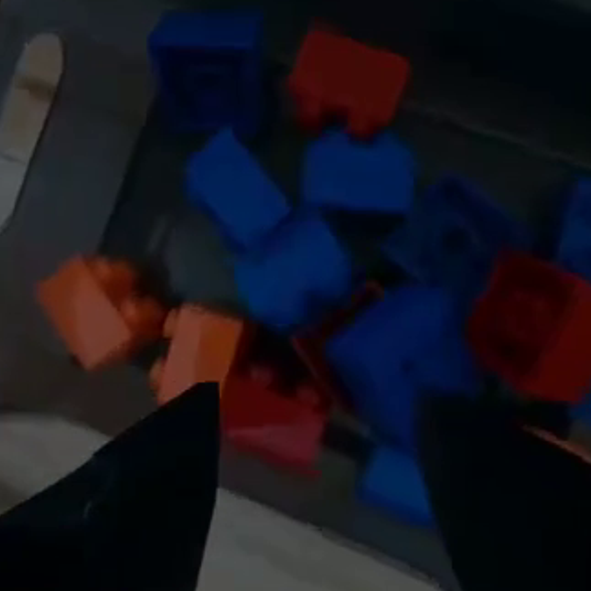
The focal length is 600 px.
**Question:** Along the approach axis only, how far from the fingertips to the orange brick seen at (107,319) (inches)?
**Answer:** 2.9

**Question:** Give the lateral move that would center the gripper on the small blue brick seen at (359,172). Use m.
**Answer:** right 0.015

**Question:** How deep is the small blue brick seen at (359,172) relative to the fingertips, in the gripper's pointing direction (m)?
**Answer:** 0.080

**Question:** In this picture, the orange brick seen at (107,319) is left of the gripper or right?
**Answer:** left

